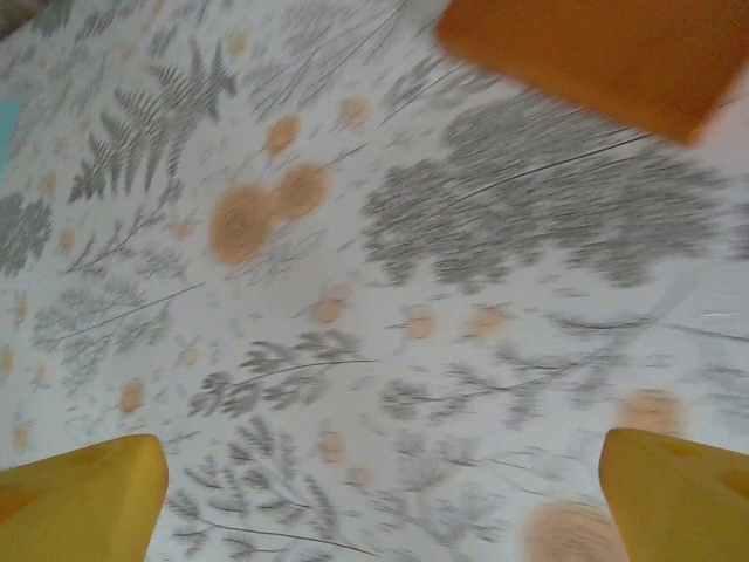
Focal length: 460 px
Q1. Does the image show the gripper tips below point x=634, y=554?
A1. No.

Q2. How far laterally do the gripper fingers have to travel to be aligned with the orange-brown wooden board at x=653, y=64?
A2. Right: 10.2 cm.

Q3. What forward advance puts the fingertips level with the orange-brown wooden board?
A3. 11.6 cm.

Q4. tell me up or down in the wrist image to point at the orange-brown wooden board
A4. Up.

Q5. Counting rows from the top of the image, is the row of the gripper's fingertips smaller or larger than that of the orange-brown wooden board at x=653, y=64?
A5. Larger.

